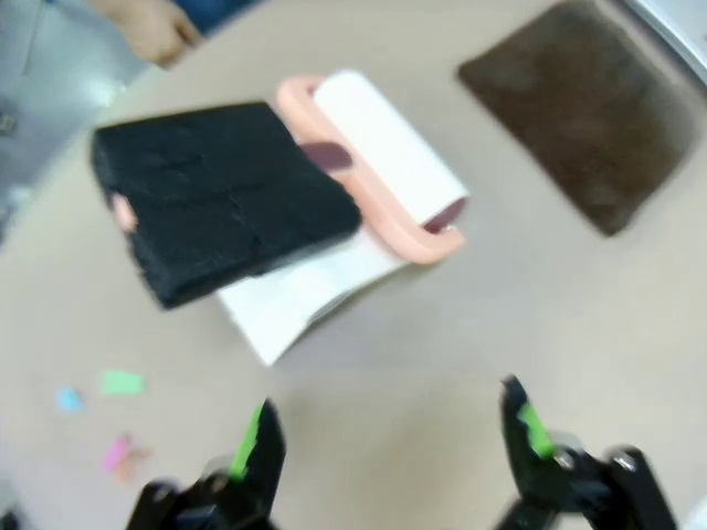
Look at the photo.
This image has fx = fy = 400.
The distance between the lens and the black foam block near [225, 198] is 138 mm.
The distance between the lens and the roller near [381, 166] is 204 mm.
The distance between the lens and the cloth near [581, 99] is 247 mm.
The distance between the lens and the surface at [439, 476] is 234 mm.
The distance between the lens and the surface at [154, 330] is 265 mm.
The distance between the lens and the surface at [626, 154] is 238 mm.
